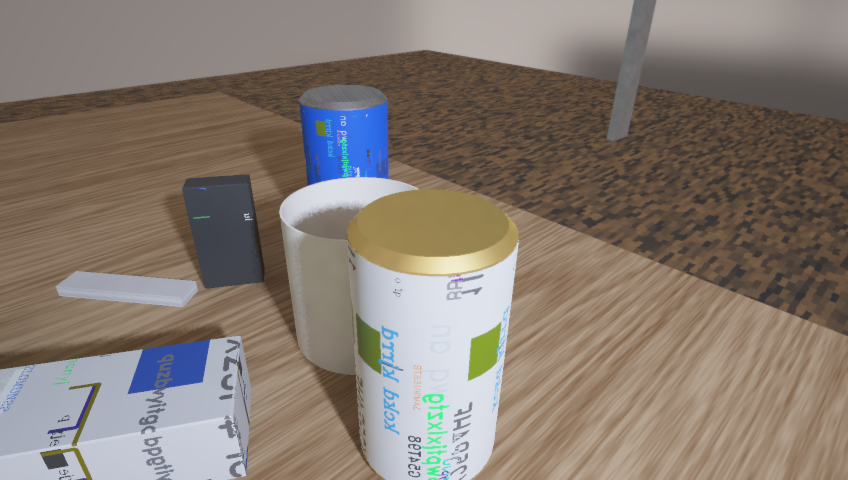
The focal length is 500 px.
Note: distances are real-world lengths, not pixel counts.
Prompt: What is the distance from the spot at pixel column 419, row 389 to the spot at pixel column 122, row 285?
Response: 26 cm

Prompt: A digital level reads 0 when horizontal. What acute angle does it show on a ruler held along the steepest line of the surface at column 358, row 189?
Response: 90 degrees

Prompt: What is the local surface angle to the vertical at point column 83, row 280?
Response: 90 degrees

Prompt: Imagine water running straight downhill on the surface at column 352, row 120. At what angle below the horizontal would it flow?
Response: 90 degrees

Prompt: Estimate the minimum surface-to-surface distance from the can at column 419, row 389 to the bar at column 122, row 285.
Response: 16 cm

